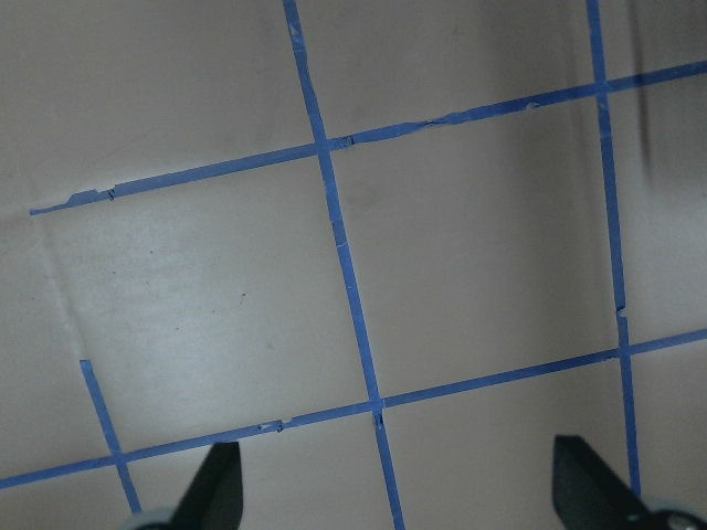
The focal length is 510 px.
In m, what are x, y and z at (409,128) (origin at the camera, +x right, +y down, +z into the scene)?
(0.041, -0.111, 0.426)

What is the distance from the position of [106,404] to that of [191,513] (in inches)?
16.28

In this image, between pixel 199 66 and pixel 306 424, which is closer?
pixel 199 66

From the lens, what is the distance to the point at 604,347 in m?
0.479

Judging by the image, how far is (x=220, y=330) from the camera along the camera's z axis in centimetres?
45.6

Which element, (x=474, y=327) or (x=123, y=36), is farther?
(x=474, y=327)

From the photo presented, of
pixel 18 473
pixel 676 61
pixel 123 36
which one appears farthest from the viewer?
pixel 18 473

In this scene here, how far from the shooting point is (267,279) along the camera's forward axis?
44.8 centimetres

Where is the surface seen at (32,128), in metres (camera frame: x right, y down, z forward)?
(-0.264, -0.108, 0.410)

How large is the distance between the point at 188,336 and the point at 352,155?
0.216 meters

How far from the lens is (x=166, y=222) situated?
433 mm

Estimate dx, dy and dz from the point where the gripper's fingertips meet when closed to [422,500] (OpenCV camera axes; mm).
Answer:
(51, 177, 346)

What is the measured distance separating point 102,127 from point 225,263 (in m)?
0.147

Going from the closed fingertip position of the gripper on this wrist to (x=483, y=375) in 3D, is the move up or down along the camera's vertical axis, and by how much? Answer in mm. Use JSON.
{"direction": "down", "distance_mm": 47}

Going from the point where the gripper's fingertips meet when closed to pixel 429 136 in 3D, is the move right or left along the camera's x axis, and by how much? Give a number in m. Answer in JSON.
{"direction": "right", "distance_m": 0.047}

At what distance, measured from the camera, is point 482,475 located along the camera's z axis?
1.648ft

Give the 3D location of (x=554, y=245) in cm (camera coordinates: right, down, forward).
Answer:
(17.3, -1.4, 45.5)

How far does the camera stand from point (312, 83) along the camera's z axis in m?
0.414

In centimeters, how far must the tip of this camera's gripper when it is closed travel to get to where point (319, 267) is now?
29.7

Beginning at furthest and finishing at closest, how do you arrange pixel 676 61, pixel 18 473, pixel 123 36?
1. pixel 18 473
2. pixel 676 61
3. pixel 123 36

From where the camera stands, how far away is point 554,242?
0.454 meters

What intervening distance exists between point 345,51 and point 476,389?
0.322m

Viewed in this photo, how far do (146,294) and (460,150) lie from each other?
298 millimetres

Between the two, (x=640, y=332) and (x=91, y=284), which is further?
(x=640, y=332)

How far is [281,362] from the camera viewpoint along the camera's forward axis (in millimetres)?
466

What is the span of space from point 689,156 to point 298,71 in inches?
13.55

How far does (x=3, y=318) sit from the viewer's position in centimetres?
44.3
